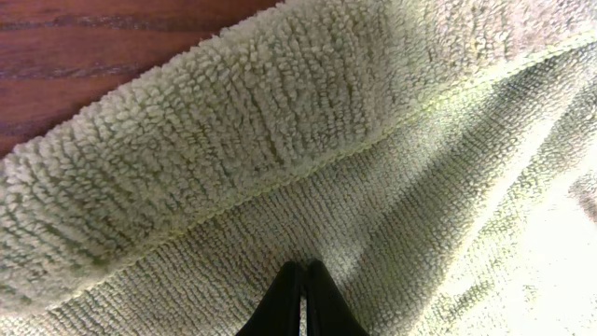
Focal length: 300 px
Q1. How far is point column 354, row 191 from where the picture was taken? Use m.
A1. 0.095

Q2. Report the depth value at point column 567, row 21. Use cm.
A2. 9.0

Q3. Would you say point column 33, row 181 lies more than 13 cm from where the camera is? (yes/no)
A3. No.

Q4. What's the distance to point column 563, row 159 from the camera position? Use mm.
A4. 107

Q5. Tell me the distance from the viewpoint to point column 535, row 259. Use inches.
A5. 4.5

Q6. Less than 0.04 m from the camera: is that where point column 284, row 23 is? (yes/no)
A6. No.

